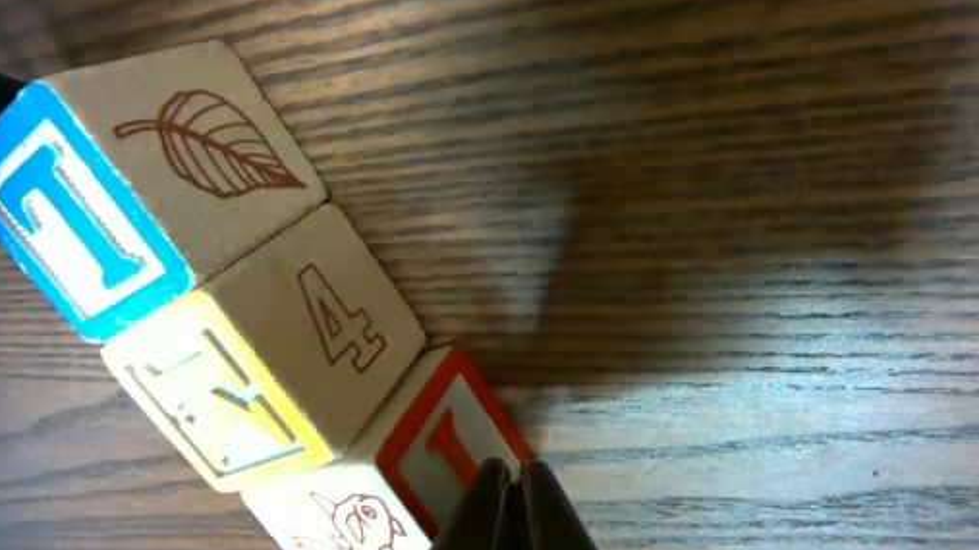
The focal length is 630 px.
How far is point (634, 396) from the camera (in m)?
0.103
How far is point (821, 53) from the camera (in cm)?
7.3
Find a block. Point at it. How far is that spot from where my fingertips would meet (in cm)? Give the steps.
Where the fingertips would meet: pixel (510, 494), depth ≈ 9.5 cm
Block: pixel (138, 172), depth ≈ 7.7 cm
Ahead = object depth − fingertip depth = 7.7 − 9.5 = -1.8 cm
Right of the fingertips ≈ -4.6 cm
Down from the fingertips ≈ -4.6 cm
Straight-line distance = √(ahead² + right² + down²) = √((-1.8)² + (-4.6)² + (-4.6)²) = 6.7 cm
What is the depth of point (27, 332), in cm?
15.4
